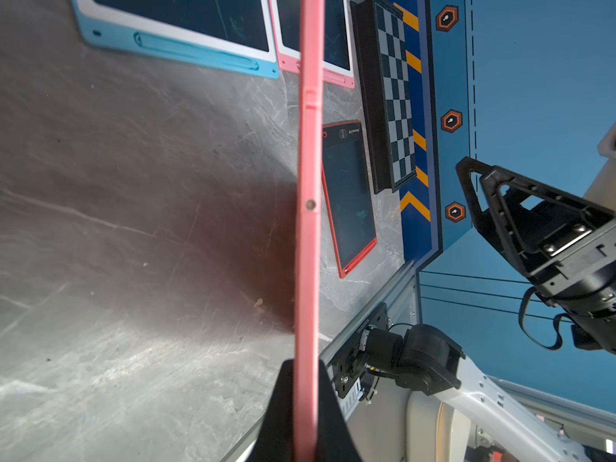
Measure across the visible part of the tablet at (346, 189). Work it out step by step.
Actual size ≈ 22.6 cm
Opposite edges: (337, 123), (357, 265)
Size in the image = √((357 − 337)² + (265 − 123)²) = 143 px
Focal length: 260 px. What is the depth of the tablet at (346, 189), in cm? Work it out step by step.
Distance = focal length × actual size / size in the image = 260 × 22.6 / 143 = 41.1 cm
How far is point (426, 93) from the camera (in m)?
0.602
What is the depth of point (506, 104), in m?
0.522
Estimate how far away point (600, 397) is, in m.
0.554
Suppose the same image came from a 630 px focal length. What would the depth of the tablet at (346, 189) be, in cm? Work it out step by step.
Distance = focal length × actual size / size in the image = 630 × 22.6 / 143 = 99.6 cm
